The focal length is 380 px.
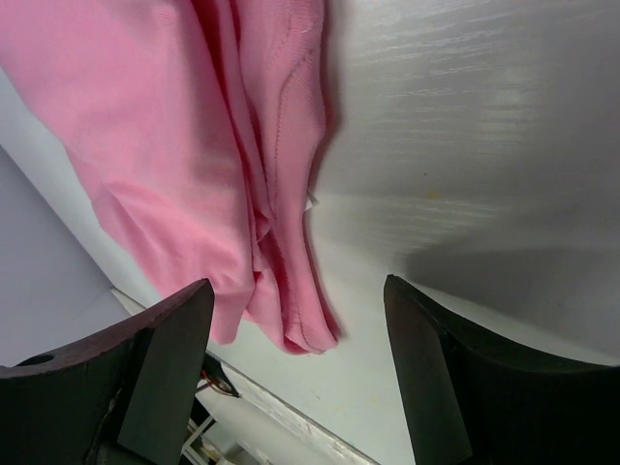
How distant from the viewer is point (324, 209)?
0.488 feet

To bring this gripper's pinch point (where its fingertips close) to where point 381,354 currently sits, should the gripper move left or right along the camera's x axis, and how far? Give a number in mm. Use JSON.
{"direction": "right", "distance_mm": 40}

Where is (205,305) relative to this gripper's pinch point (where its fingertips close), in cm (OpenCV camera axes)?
(-3.3, 0.6, -1.2)

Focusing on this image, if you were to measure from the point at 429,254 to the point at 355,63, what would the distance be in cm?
6.4

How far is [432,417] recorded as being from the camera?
0.093 metres

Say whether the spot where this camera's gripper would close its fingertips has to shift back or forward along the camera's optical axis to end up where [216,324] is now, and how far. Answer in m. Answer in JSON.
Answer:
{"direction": "forward", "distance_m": 0.061}

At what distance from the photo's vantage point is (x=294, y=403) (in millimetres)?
388

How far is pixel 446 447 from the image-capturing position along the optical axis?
3.28 inches

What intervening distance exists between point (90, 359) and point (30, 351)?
0.789 metres

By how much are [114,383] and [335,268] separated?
10.8 cm

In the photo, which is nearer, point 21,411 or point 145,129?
point 21,411

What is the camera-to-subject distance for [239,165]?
0.150m

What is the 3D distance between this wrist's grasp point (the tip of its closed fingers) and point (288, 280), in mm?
54

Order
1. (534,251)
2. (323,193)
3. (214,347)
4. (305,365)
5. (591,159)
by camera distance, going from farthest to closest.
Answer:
(214,347)
(305,365)
(323,193)
(534,251)
(591,159)

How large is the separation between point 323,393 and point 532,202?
258 mm

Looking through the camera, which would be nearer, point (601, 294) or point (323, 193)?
point (601, 294)

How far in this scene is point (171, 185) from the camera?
6.42 inches

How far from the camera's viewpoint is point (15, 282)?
0.648 meters

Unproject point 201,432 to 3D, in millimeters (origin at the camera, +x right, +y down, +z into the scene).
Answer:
(-645, 1155, 2226)

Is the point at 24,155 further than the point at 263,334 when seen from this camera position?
Yes

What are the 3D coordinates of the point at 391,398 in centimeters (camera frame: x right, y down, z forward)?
(4.6, 9.4, 22.0)

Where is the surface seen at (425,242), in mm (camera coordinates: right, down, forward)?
(37, 2, 124)

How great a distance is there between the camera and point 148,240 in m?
0.227

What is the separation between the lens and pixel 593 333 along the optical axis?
10.3cm

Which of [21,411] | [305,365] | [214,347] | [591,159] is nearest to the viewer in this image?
[21,411]

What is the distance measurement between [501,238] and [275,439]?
63.0 cm

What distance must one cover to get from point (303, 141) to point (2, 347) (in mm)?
777
